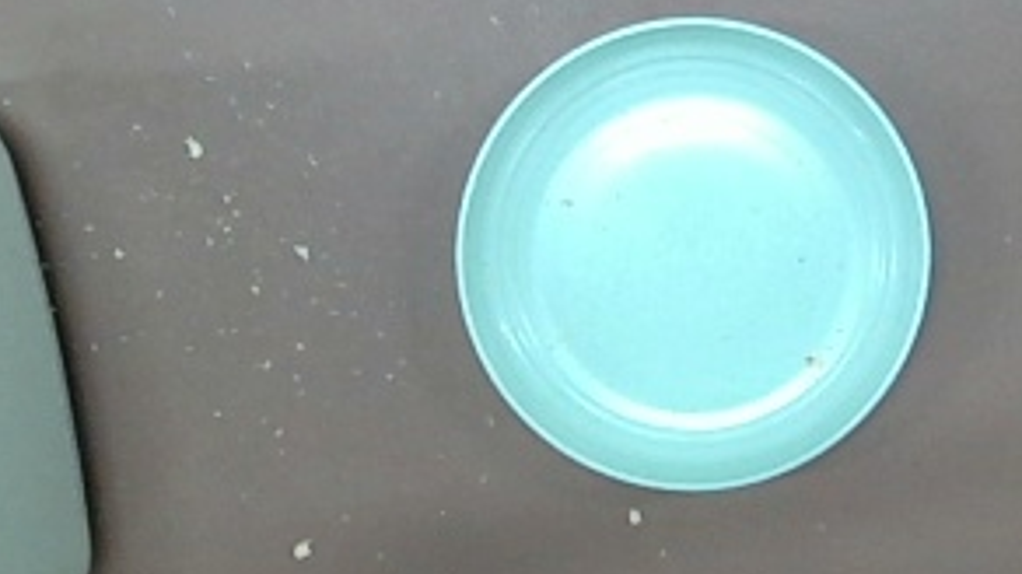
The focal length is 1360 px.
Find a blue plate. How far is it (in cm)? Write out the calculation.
Pixel: (694, 246)
Edges: (460, 253), (929, 253)
Size in the image = 929 - 460 = 469 px
Actual size ≈ 19.8 cm
Depth = focal length · actual size / size in the image = 1360 · 19.8 / 469 = 57.4 cm
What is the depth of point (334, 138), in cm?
59.1
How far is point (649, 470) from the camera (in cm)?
58.9
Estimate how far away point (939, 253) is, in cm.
58.9
